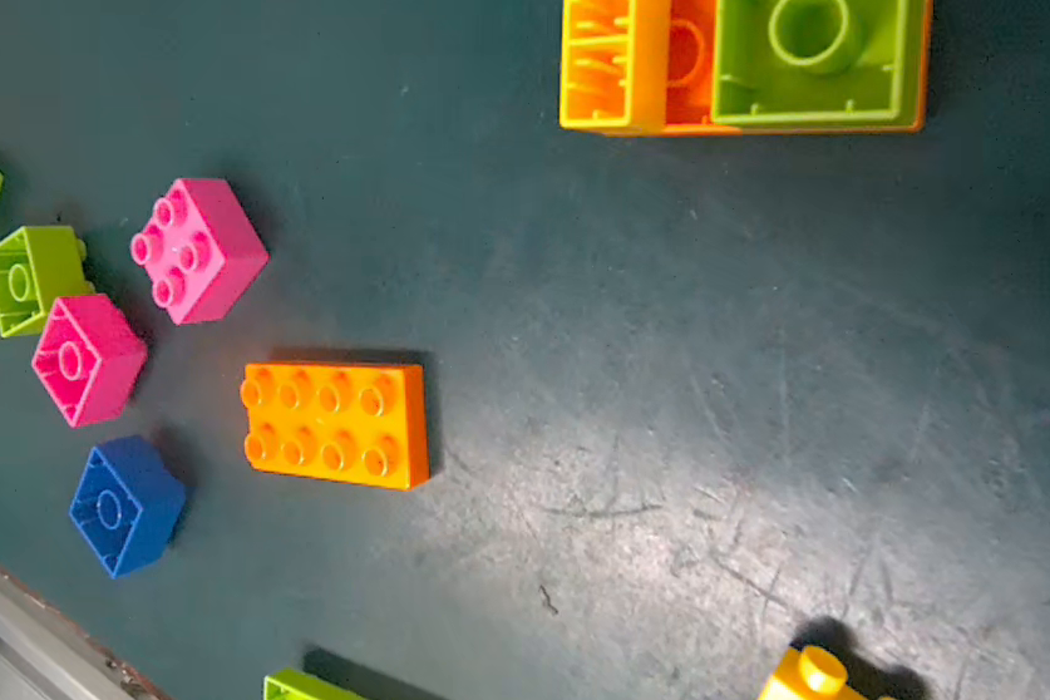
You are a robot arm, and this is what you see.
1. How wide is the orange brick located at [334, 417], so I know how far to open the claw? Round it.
3 cm
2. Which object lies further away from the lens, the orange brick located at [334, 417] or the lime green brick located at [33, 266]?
the lime green brick
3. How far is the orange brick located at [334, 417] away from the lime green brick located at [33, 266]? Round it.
14 cm
